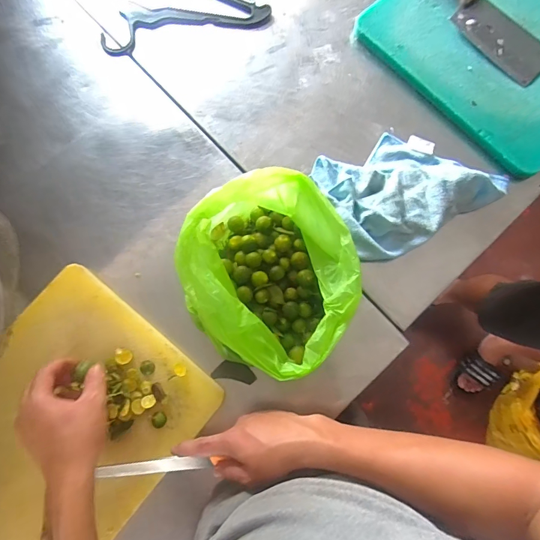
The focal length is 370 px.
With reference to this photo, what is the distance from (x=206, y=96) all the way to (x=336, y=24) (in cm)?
26.6

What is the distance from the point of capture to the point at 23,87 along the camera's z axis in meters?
0.611

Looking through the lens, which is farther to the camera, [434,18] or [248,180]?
[434,18]

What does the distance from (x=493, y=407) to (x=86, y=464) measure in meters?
1.312

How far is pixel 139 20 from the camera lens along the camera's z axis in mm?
643

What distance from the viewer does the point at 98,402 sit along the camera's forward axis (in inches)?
15.95

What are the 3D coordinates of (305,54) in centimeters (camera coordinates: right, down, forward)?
(6.1, -36.8, 63.3)

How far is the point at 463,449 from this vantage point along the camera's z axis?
36.9 cm

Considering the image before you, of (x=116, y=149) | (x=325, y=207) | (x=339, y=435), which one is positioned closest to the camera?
(x=339, y=435)

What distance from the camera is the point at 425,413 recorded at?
1239 mm

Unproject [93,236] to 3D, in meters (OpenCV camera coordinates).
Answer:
(-0.273, -0.051, 0.571)

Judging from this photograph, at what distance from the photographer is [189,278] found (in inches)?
17.92

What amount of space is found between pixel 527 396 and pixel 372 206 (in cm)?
85.0

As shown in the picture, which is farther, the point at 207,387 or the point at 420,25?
the point at 420,25

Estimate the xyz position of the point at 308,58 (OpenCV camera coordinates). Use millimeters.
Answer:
(66, -362, 632)

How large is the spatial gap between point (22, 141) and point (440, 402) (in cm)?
135.2

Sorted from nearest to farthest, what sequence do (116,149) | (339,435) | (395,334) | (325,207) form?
(339,435) < (325,207) < (395,334) < (116,149)

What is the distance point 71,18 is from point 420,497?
2.860 feet

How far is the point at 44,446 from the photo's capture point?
367mm

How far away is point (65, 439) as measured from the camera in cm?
36.6

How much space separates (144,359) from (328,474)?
280 mm

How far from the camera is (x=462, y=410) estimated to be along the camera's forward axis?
4.114 feet

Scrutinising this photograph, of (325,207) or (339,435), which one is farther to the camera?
(325,207)
